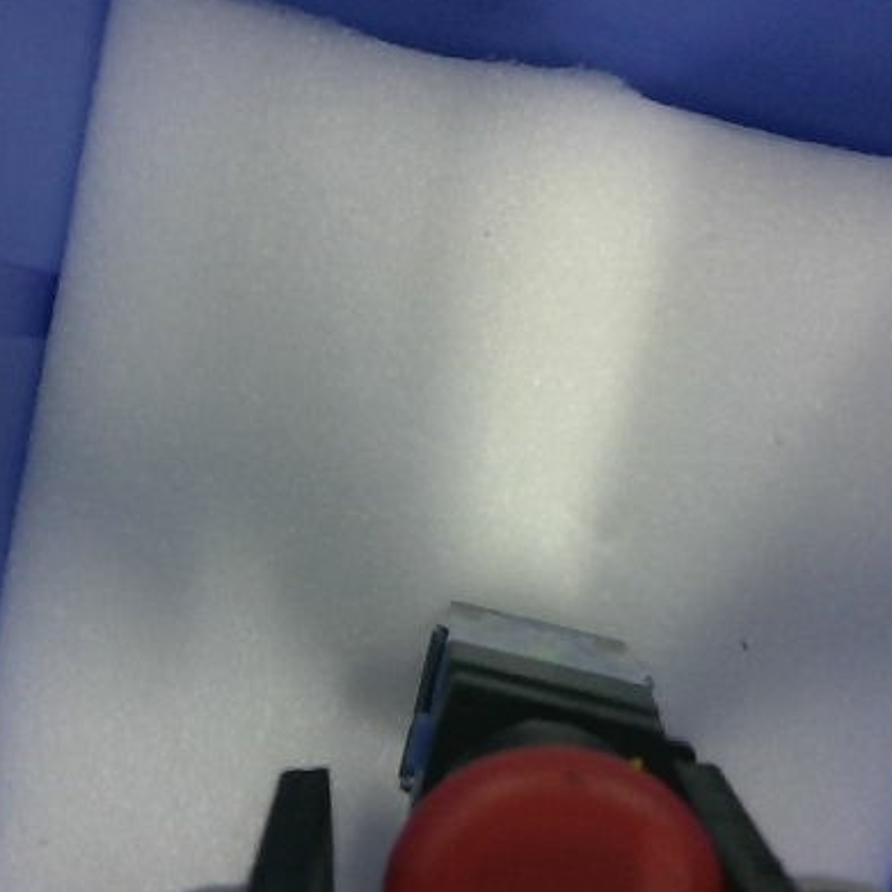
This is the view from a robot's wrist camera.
From where the picture was taken, the red button is about 12.9 centimeters away.
